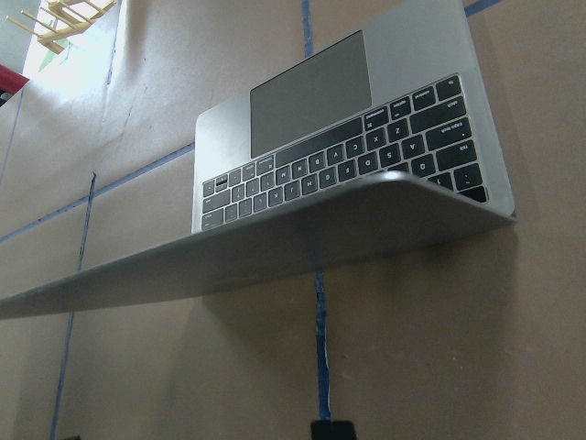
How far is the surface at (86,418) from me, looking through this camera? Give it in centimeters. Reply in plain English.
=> From the viewpoint of this photo, the surface at (86,418) is 48.5 cm away.
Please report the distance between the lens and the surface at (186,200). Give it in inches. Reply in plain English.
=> Measured from the camera, the surface at (186,200) is 19.2 in away.
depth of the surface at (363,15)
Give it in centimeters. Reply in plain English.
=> The depth of the surface at (363,15) is 40.3 cm.
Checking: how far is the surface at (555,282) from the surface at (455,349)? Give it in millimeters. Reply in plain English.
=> The actual distance between the surface at (555,282) and the surface at (455,349) is close to 72 mm.
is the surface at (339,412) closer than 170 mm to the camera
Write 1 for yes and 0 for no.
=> 0
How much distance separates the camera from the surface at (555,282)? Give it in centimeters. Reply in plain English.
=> The surface at (555,282) is at a depth of 24.8 cm.
